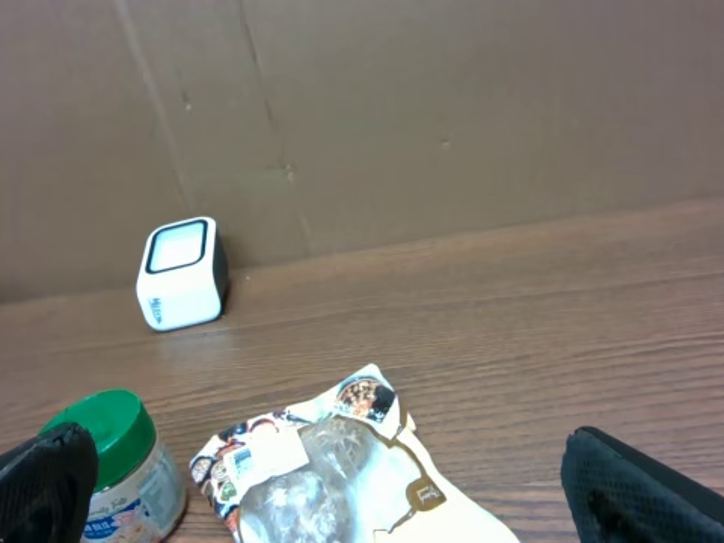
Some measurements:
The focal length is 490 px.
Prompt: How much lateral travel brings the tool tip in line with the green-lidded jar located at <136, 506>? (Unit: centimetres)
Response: left by 11.5

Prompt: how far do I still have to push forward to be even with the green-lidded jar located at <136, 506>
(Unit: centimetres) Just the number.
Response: 12.8

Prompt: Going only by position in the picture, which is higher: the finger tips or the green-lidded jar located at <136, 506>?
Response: the finger tips

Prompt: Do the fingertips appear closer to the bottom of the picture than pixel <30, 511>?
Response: no

